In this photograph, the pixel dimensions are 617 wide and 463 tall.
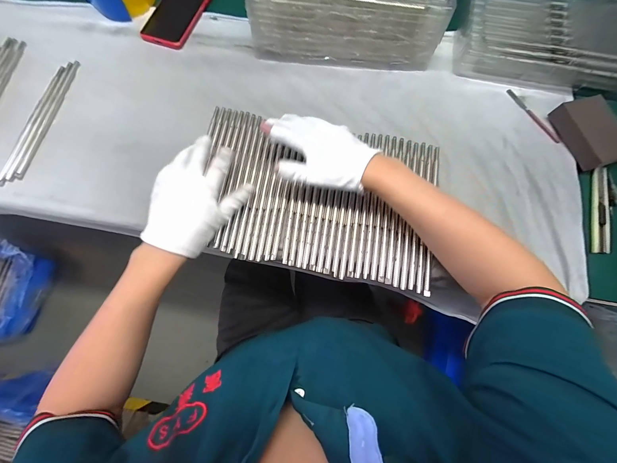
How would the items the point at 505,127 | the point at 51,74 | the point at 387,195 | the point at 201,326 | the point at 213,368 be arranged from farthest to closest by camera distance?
the point at 201,326, the point at 51,74, the point at 505,127, the point at 387,195, the point at 213,368

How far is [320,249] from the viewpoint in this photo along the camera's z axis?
36.5 cm

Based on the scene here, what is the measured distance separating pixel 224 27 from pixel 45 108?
31.4cm

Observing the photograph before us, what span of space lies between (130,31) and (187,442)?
61.0 cm

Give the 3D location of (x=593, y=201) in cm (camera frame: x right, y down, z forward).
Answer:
(38.8, -4.1, 37.3)

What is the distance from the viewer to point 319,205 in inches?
15.01

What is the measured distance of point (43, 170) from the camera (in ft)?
1.349

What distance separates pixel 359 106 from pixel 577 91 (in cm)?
32.1

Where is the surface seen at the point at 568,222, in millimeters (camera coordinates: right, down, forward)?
(353, -13, 371)

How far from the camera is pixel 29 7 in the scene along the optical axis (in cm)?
48.4

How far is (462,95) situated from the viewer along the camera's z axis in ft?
1.381

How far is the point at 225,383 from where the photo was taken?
0.246 meters

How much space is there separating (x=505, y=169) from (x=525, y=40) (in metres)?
0.212

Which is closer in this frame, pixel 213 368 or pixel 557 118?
pixel 213 368

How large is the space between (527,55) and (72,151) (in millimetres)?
700

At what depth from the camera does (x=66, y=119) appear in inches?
17.02

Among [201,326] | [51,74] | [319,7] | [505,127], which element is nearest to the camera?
[319,7]

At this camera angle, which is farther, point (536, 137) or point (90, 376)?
point (536, 137)

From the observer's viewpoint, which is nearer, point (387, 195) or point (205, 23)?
point (387, 195)

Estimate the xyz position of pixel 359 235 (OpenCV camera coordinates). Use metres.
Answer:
(0.070, 0.005, 0.370)

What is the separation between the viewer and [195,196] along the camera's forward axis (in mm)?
326

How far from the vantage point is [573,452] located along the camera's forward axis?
0.139 metres

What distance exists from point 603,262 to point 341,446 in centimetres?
47.1
